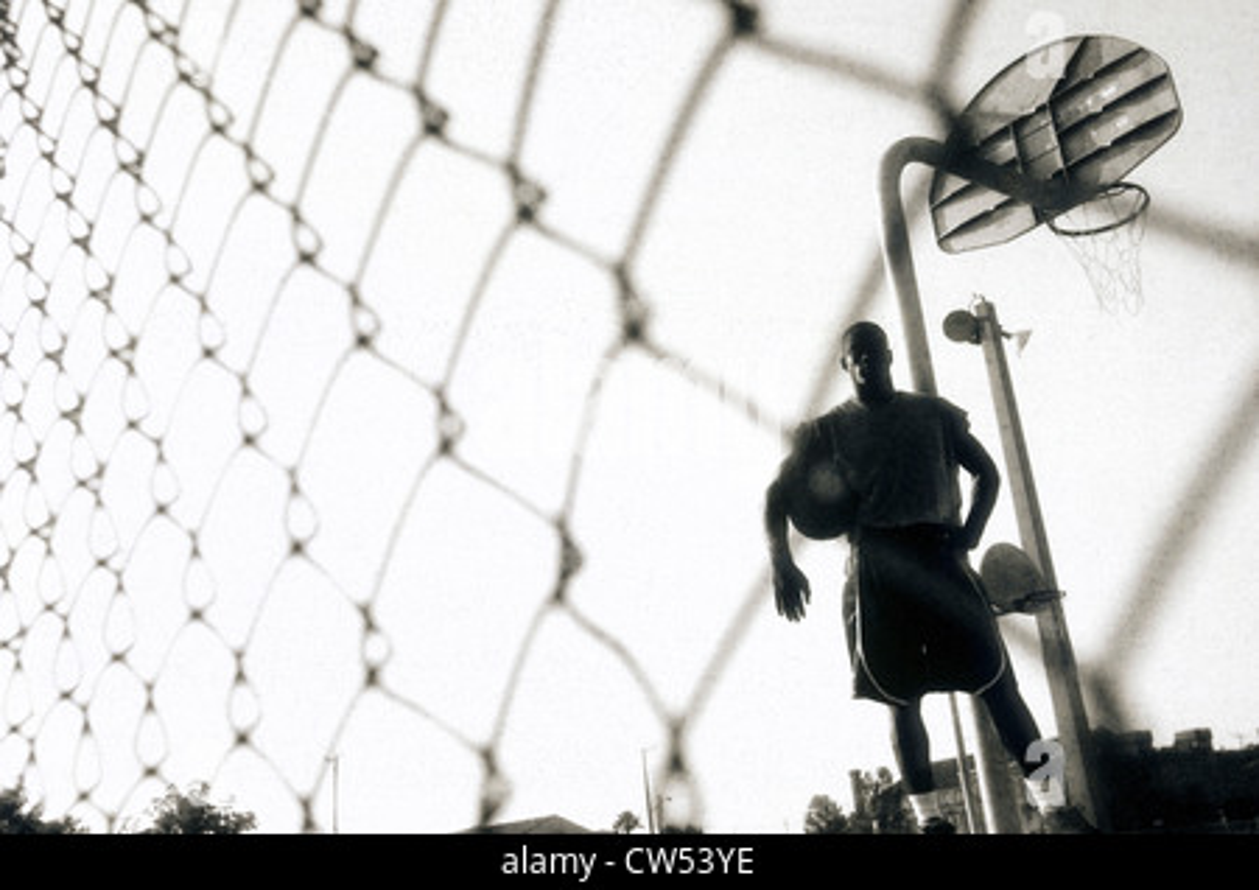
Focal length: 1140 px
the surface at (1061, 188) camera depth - 5.57 m
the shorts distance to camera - 3.53 m
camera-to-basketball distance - 3.80 m
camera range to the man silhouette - 3.58 m
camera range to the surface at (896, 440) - 3.69 m
